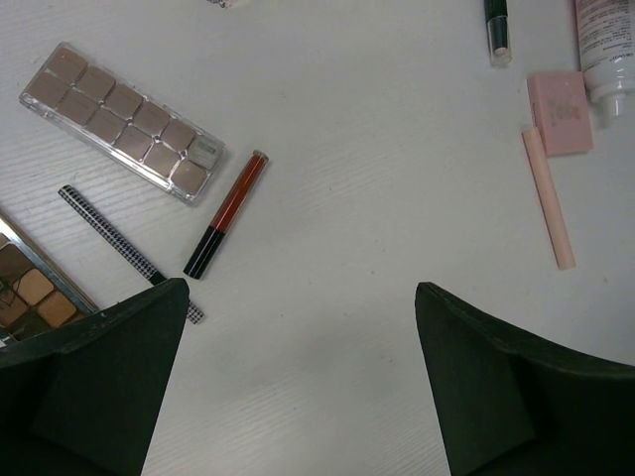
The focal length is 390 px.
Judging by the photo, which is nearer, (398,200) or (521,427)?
(521,427)

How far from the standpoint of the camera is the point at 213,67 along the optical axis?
11.36 inches

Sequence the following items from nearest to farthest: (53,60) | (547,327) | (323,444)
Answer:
(53,60) → (323,444) → (547,327)

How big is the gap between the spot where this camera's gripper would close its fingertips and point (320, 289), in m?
0.153

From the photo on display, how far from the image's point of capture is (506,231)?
0.339 metres

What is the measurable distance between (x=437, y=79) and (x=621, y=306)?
27.7cm

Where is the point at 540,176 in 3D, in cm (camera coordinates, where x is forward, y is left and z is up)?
(34.2, -20.2, 6.0)

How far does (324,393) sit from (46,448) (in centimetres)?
24.6

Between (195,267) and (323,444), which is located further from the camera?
(323,444)

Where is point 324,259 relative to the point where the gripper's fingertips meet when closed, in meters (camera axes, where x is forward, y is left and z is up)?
(0.153, -0.014, 0.005)

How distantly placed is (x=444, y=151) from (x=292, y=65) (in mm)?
144

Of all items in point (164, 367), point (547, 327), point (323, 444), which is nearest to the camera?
point (164, 367)

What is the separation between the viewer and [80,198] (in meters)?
0.261

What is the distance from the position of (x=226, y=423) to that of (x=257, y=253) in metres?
0.127

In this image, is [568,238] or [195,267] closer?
[195,267]

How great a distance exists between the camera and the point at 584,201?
0.359 m

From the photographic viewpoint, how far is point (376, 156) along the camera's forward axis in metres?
0.315

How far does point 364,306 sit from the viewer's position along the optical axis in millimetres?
308

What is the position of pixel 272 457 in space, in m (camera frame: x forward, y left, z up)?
(0.289, 0.031, -0.161)

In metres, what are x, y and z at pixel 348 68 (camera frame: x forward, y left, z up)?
(0.312, -0.029, 0.142)

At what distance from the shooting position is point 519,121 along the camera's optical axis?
1.134 ft

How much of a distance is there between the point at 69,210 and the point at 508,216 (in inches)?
13.69

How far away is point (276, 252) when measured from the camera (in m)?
0.294

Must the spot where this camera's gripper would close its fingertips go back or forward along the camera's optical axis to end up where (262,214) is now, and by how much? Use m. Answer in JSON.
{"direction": "forward", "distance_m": 0.144}

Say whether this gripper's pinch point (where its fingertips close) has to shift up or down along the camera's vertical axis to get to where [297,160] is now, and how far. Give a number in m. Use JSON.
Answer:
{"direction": "up", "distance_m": 0.082}

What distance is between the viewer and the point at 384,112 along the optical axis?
0.318 m

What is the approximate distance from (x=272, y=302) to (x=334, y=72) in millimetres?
188
